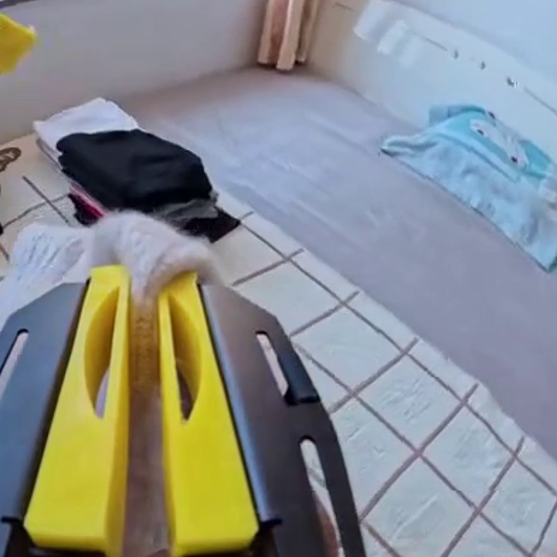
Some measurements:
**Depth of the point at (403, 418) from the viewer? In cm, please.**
I'd say 74.3cm.

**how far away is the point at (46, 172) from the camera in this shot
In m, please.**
Roughly 0.983m from the viewpoint.

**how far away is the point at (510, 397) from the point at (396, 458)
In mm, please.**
approx 381mm

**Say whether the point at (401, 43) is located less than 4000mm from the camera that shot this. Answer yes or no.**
yes

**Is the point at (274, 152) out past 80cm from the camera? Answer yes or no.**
yes

